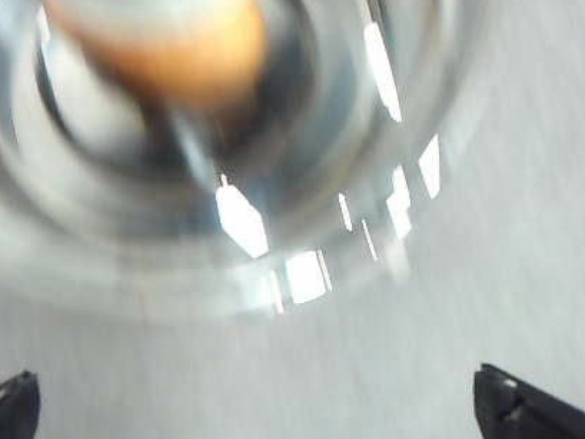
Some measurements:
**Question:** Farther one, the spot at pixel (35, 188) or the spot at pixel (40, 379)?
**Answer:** The spot at pixel (40, 379)

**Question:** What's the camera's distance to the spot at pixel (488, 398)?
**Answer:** 12.7 cm

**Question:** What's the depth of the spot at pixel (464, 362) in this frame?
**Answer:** 36.7 cm

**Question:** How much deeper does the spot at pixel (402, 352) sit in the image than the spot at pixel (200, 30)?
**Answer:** 15.8 cm

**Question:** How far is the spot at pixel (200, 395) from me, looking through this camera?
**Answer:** 35.7 cm

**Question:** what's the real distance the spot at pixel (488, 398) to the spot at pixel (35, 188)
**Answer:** 24.0 cm

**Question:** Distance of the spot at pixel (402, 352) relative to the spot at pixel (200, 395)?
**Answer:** 11.6 cm

